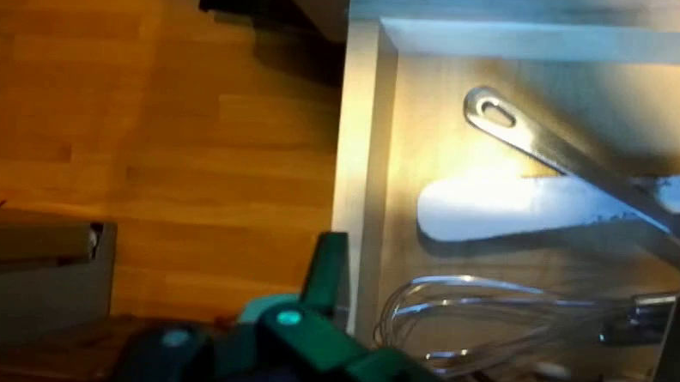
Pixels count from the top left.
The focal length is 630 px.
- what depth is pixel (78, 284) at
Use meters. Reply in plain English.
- About 1.17 metres.
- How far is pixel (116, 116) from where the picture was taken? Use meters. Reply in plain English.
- Its depth is about 1.28 metres.
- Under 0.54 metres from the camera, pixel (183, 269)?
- nope
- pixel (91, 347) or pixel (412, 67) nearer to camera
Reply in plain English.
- Going with pixel (412, 67).
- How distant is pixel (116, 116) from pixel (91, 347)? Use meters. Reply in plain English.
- That's roughly 0.50 metres.
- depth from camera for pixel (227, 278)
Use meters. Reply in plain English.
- About 1.22 metres.
